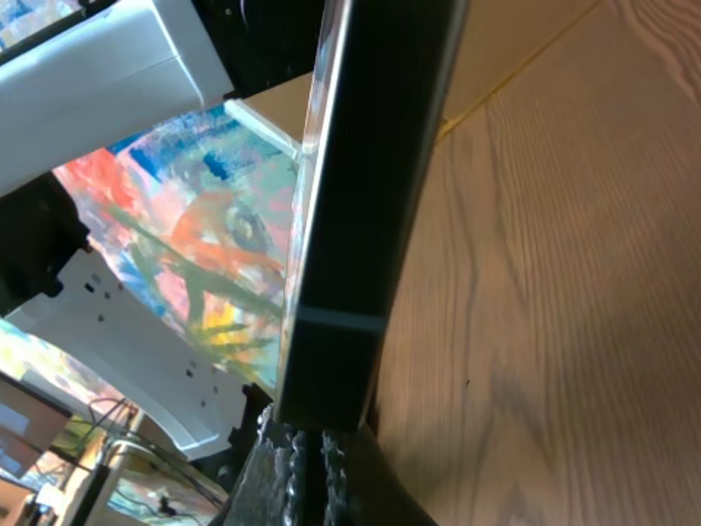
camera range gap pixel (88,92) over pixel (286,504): 0.153 m
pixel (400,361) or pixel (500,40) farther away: pixel (500,40)
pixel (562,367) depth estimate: 0.380 m
